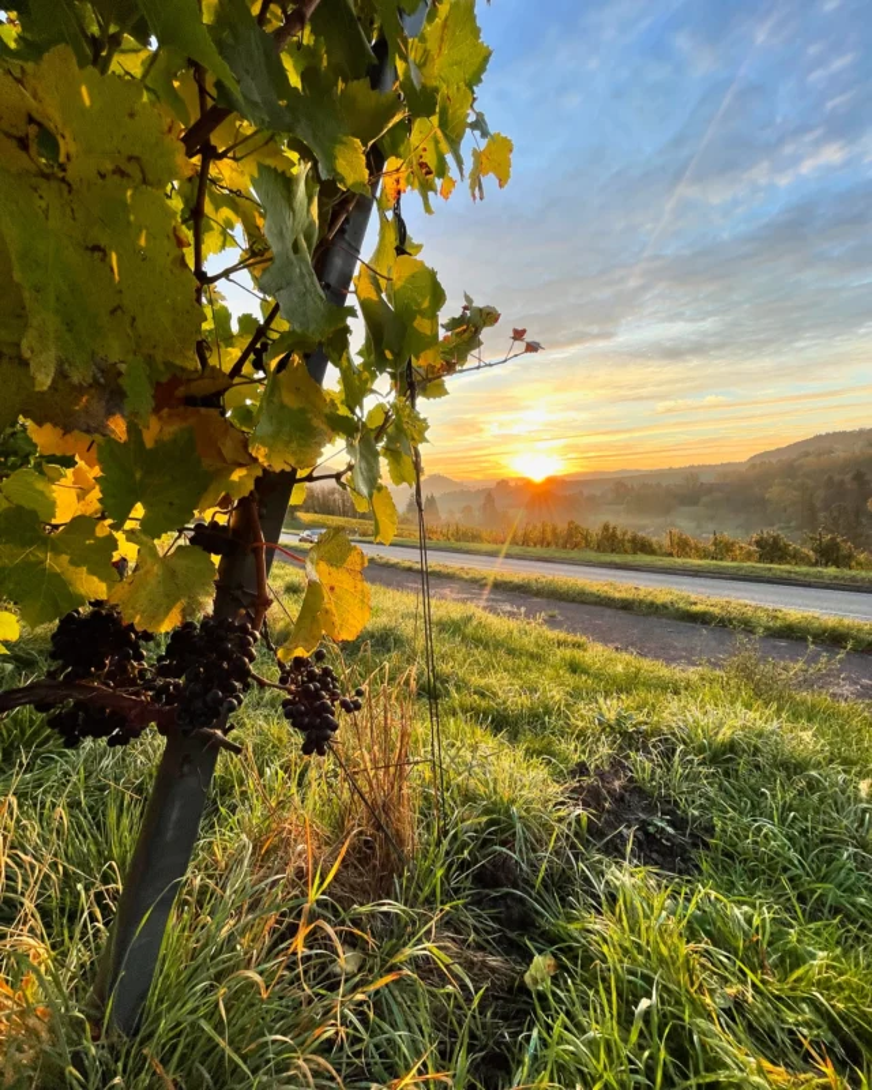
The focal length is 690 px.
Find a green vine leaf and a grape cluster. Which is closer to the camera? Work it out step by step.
Green vine leaf: pixel (294, 255), depth ≈ 48.7 cm
Grape cluster: pixel (96, 662), depth ≈ 71.0 cm
Comparison: 48.7 < 71.0
Closer to the camera: green vine leaf
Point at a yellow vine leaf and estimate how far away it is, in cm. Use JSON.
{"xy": [330, 596], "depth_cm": 69.0}
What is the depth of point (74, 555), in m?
0.55
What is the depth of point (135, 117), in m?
0.42
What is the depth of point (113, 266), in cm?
43.6
